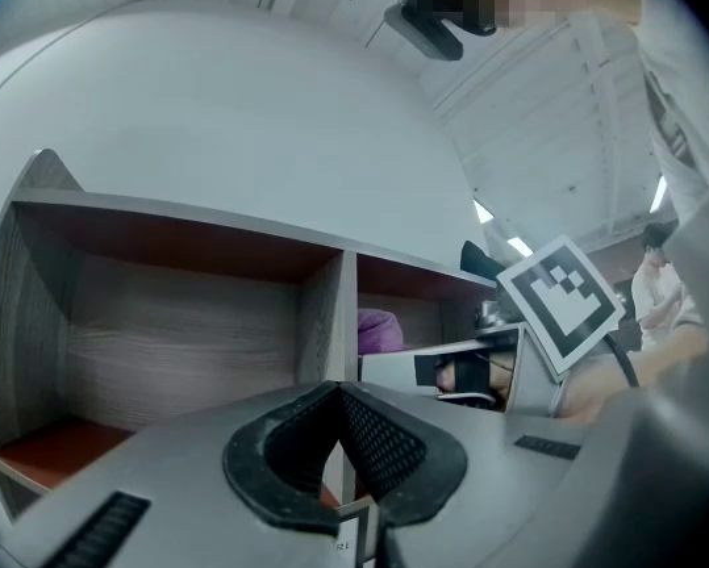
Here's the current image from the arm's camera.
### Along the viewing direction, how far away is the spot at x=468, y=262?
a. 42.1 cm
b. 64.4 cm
a

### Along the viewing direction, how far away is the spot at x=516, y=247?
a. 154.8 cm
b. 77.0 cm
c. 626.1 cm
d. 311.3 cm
d

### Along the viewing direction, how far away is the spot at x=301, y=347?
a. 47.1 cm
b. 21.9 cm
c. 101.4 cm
b

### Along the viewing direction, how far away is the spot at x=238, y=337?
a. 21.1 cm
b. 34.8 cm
a

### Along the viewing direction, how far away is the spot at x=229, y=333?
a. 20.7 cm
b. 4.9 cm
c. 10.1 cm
a

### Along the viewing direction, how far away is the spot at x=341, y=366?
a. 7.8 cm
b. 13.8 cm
b

